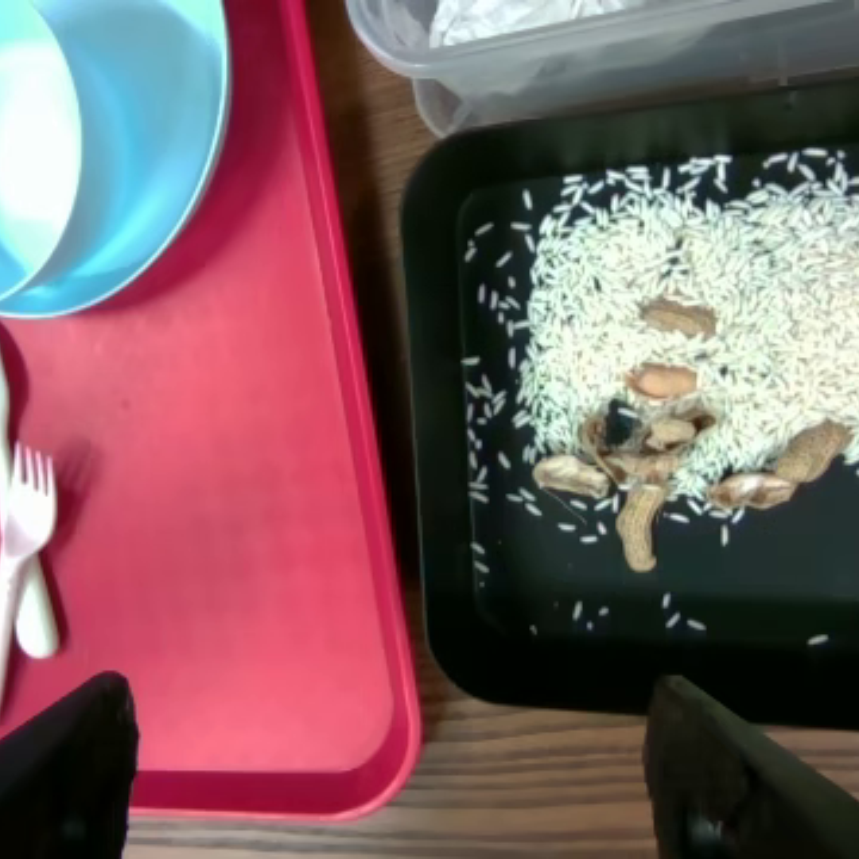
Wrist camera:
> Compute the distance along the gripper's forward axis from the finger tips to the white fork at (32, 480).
Roughly 0.223 m.
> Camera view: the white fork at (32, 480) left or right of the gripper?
I'm going with left.
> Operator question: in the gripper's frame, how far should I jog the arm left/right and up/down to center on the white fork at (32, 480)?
The gripper should go 0.157 m to the left and 0.089 m down.
